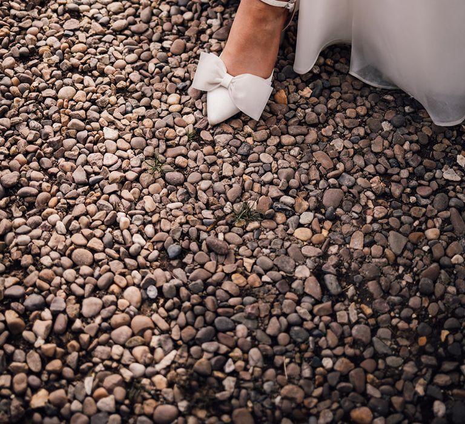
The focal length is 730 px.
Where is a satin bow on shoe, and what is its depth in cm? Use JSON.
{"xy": [235, 86], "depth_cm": 113.9}
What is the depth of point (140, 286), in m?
1.020
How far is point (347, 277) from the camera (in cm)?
102.9
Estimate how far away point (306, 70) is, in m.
1.190
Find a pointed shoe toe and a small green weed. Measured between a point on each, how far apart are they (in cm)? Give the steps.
Pointed shoe toe: pixel (220, 106), depth ≈ 114.2 cm
Small green weed: pixel (246, 214), depth ≈ 107.7 cm
Gap across the image ≈ 17.3 cm
Depth gap = 114.2 − 107.7 = 6.5 cm
Total distance = √(gap across the image² + depth gap²) = √(17.3² + 6.5²) = 18.5 cm
